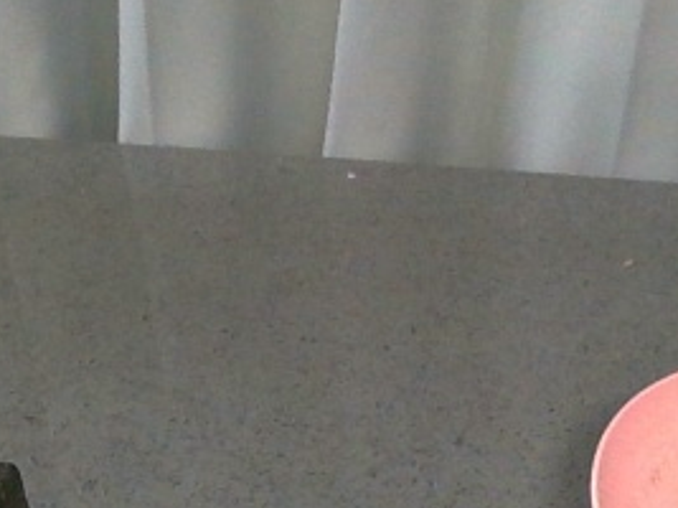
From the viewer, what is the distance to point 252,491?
0.45m

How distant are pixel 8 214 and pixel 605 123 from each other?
1.357ft

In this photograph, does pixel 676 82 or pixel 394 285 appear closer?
pixel 394 285

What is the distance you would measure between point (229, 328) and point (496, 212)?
0.22 m

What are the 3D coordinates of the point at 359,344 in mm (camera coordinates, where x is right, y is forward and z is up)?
(11, 549, -49)

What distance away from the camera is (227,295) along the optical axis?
23.23 inches

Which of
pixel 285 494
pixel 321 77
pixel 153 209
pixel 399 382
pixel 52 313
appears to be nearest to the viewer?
pixel 285 494

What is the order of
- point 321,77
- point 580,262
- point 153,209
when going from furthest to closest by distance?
1. point 321,77
2. point 153,209
3. point 580,262

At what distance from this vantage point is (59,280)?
603mm

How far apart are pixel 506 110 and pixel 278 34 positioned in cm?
17.3

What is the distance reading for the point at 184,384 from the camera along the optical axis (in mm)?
515

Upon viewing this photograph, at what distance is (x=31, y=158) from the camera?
2.487 feet

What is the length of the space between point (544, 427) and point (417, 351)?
8.5 centimetres

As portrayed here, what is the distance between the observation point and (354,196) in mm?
709

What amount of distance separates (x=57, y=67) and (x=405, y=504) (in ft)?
1.54

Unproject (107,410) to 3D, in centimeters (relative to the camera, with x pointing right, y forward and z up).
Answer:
(-11.4, 49.5, -7.7)

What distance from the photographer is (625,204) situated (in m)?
0.70

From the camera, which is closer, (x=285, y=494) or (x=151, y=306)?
(x=285, y=494)

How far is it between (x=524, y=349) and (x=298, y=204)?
214 mm

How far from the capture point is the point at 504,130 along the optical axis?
0.75m

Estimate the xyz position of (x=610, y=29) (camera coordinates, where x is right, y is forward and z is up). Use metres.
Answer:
(0.179, 0.673, 0.147)

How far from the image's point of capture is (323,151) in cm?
76.5

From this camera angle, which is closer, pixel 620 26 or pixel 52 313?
pixel 52 313
